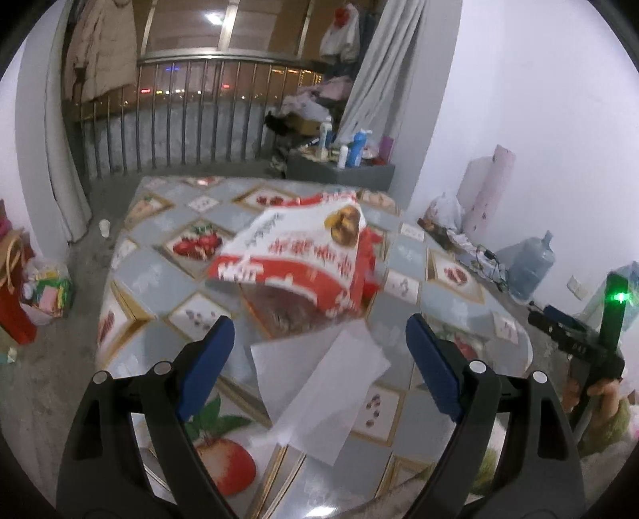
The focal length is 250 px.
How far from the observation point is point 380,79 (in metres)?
1.20

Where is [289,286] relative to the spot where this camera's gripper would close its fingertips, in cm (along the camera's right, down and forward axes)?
(-2.7, -0.7, 7.4)

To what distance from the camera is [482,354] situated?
0.899ft

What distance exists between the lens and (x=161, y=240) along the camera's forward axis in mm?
342

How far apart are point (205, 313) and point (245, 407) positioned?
4.84 inches

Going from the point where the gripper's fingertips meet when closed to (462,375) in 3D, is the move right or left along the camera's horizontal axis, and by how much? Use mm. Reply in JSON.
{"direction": "right", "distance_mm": 47}

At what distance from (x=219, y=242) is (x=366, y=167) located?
0.99m

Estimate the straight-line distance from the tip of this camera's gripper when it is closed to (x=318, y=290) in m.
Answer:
0.08

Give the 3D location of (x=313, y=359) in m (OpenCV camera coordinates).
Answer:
(-0.008, 0.113, 0.245)

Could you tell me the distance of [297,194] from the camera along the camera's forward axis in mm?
571

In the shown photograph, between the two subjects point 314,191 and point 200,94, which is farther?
point 200,94

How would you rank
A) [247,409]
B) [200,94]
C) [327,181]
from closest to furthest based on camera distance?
[247,409], [327,181], [200,94]

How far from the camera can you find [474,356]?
27.0 centimetres

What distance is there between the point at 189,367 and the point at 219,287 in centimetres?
24.7

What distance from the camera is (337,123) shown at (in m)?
1.57

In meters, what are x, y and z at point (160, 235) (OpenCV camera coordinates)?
(-0.273, -0.032, 0.352)

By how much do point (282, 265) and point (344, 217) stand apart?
0.09m

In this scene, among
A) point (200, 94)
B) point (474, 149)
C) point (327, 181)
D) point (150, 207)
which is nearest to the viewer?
point (150, 207)

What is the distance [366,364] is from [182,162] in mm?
2364

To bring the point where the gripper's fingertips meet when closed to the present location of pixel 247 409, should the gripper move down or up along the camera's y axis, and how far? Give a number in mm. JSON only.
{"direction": "down", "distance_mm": 107}

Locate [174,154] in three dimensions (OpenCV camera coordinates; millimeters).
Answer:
(-1349, -912, 1831)

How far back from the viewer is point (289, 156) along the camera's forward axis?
1223 millimetres

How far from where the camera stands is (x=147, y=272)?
28.0 cm

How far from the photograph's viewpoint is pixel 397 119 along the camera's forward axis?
1385mm

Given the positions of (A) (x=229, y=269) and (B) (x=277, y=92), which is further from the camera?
(B) (x=277, y=92)

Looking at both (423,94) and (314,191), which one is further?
(423,94)

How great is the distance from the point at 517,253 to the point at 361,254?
1.64 meters
